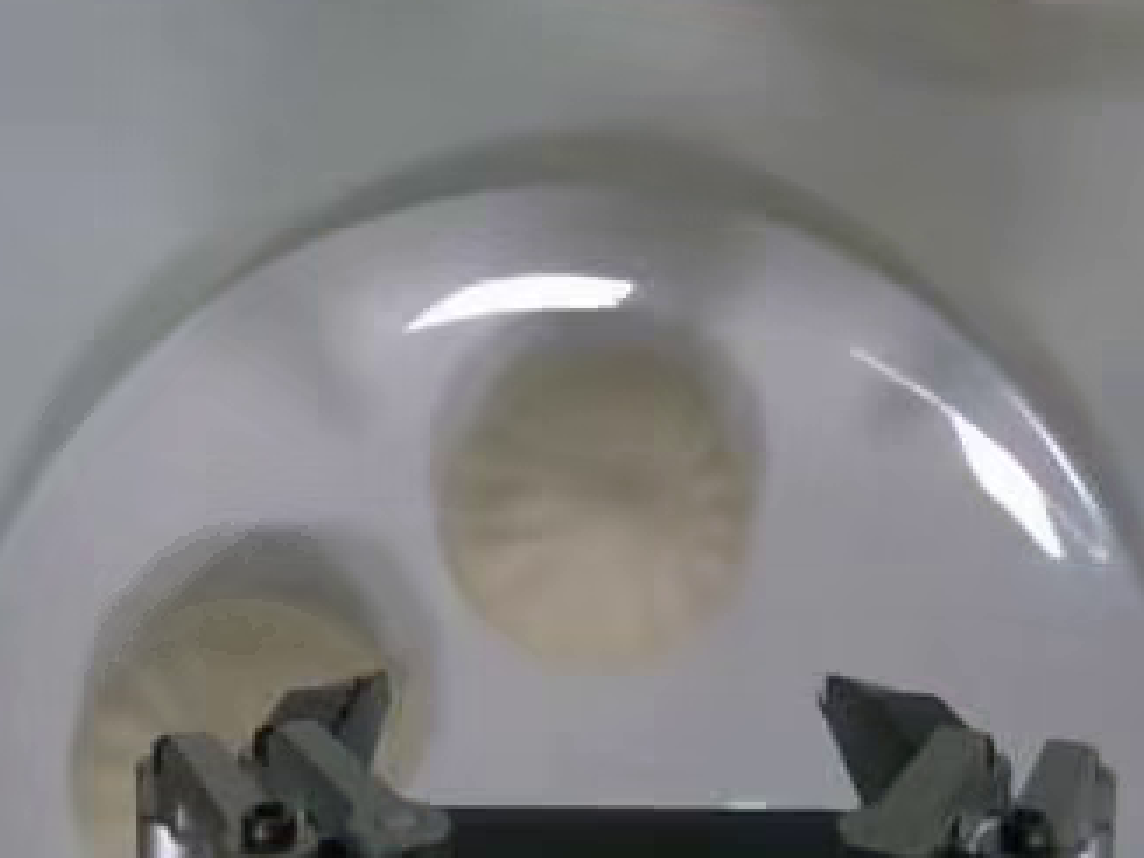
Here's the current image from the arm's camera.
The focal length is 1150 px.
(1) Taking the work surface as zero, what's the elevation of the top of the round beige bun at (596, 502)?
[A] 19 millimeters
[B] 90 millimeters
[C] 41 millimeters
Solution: [C] 41 millimeters
